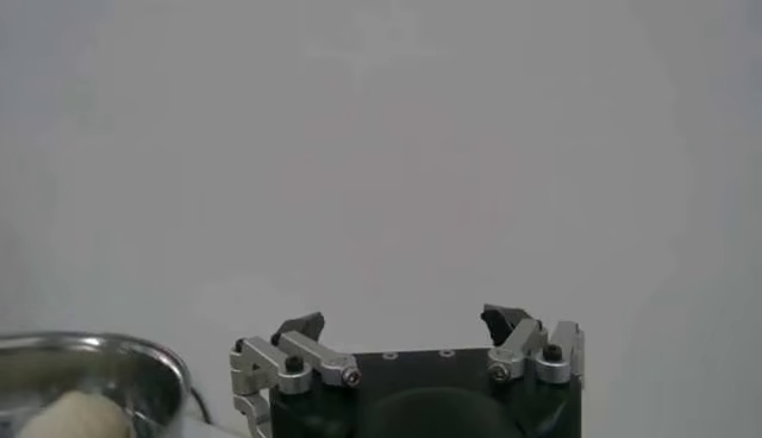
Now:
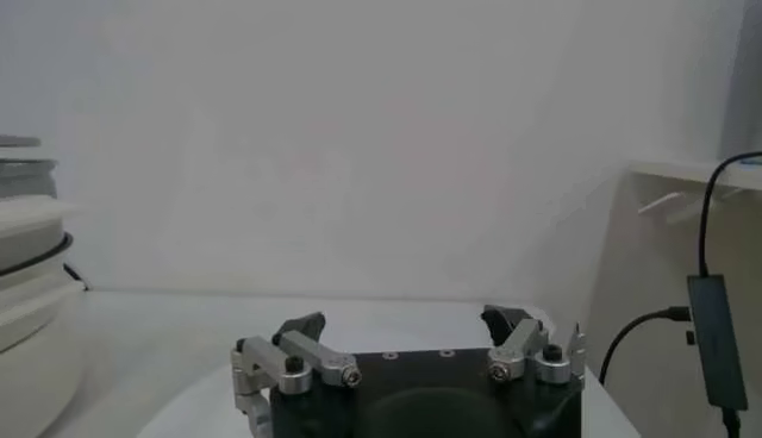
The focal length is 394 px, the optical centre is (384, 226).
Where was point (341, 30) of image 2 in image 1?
[522, 205]
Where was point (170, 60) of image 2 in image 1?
[322, 214]
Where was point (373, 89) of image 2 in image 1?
[555, 281]
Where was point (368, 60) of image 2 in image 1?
[554, 244]
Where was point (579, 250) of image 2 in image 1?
out of view
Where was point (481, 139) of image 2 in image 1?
[718, 374]
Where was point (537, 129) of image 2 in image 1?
out of view
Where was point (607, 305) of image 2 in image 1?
out of view
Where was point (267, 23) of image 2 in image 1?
[431, 188]
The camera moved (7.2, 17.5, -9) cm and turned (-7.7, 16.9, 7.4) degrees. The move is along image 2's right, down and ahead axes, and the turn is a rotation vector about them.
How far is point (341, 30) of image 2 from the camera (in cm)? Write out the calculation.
In image 1: (522, 205)
Lens distortion: small
With the camera's turn undone = (522, 205) rotated by (7.7, -16.9, -7.4) degrees = (395, 144)
Parallax in y = 144 - 30 = 114 px
Pixels from centre = 144 - 226 = -82 px
Depth = (focal length * move down - pixels from centre * move ahead) / parallax = (394 * 17.5 - (-82) * (-9)) / 114 = (6895 - 738) / 114 = 6157 / 114 = 54.0 cm
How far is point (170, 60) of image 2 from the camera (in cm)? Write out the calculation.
In image 1: (322, 214)
Lens distortion: small
With the camera's turn undone = (322, 214) rotated by (7.7, -16.9, -7.4) degrees = (187, 174)
Parallax in y = 174 - 60 = 114 px
Pixels from centre = 174 - 226 = -52 px
Depth = (focal length * move down - pixels from centre * move ahead) / parallax = (394 * 17.5 - (-52) * (-9)) / 114 = (6895 - 468) / 114 = 6427 / 114 = 56.4 cm
